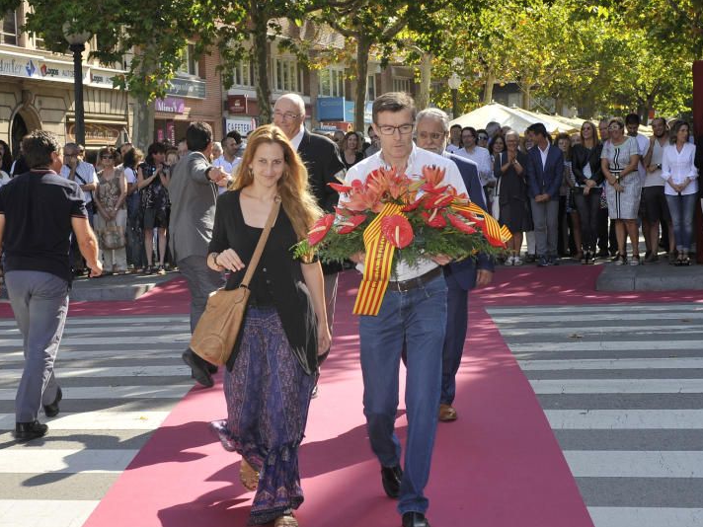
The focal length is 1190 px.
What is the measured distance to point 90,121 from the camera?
1456 inches

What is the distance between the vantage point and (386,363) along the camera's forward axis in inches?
218

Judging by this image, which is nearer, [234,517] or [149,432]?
[234,517]

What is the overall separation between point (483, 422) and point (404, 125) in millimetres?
2722

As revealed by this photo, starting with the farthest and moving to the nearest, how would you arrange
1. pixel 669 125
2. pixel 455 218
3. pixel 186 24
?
pixel 186 24
pixel 669 125
pixel 455 218

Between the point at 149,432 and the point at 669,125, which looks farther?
the point at 669,125

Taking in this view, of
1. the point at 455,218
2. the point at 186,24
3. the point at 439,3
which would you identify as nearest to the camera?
the point at 455,218

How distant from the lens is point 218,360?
5710 millimetres

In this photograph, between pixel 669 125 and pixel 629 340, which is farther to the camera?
pixel 669 125

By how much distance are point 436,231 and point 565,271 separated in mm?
12703

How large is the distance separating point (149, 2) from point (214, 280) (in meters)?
14.4

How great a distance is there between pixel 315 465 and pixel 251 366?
4.15 feet

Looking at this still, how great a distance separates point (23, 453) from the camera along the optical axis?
7351mm

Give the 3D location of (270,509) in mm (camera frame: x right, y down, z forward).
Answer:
(-380, 1150, 5567)

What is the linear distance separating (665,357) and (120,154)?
12249 mm

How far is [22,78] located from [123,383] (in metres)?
24.7

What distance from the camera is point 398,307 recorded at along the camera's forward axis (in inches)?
216

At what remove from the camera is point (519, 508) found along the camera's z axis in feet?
19.0

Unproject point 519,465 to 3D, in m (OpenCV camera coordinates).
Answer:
(0.93, 1.11, 6.59)

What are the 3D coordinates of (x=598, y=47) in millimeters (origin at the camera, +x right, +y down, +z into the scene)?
(12458, -10869, 60304)

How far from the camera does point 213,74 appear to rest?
155ft

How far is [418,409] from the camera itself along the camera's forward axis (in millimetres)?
5373

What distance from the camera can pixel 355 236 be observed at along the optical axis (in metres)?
5.34
